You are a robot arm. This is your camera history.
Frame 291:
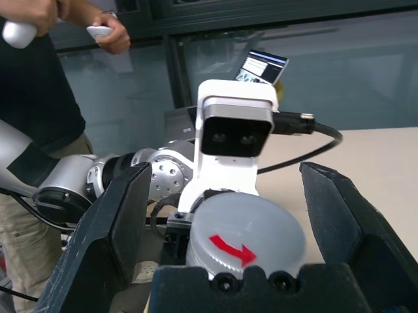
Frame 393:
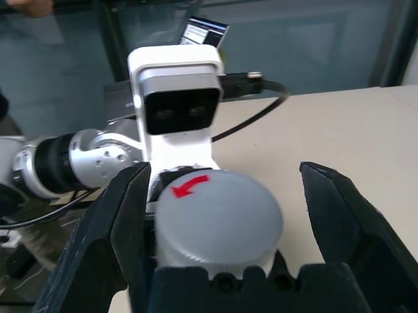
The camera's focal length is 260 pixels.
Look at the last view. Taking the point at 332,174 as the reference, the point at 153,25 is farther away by 730 millimetres.
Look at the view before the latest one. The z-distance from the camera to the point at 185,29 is 812 millimetres.
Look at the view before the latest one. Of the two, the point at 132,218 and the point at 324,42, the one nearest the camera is the point at 132,218.
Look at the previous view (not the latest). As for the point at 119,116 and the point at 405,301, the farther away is the point at 119,116.
